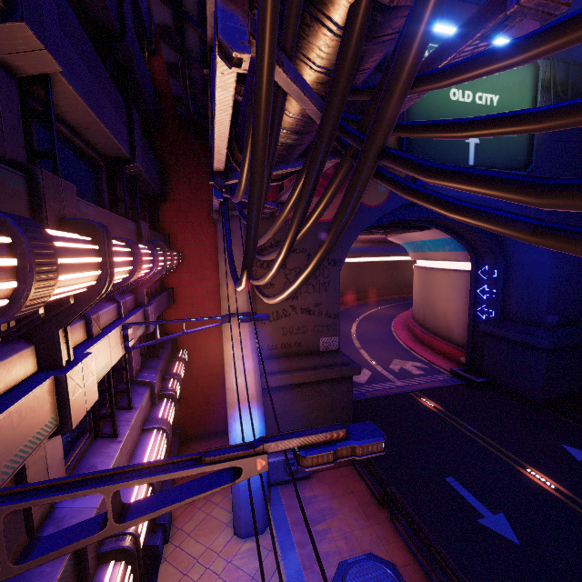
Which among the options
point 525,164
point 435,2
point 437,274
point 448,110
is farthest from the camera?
point 437,274

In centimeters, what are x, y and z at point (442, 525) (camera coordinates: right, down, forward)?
(520, 804, 999)

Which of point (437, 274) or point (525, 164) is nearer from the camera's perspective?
point (525, 164)

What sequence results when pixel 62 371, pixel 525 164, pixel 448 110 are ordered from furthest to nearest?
pixel 525 164 → pixel 448 110 → pixel 62 371

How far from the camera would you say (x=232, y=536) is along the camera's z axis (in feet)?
31.3

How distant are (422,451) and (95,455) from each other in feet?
44.6

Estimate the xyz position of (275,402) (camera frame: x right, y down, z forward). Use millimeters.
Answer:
(-669, 4965, 12969)

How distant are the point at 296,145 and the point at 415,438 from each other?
15.3 meters

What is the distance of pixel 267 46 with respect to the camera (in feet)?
5.65

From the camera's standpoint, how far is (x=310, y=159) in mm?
3084

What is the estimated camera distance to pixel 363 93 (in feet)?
9.51

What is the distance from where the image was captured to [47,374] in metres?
3.61

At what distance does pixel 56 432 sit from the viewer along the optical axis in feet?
12.0

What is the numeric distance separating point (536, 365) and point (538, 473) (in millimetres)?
7517

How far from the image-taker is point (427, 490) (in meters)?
11.5

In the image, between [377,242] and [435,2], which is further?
[377,242]

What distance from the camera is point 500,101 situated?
14008 mm

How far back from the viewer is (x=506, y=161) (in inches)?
570

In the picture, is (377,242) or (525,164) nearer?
(525,164)

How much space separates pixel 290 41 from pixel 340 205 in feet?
4.45

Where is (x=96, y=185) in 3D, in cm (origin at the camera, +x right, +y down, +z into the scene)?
(-482, -261, 722)

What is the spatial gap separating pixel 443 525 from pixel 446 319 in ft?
62.0

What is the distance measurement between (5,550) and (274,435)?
67.0 inches
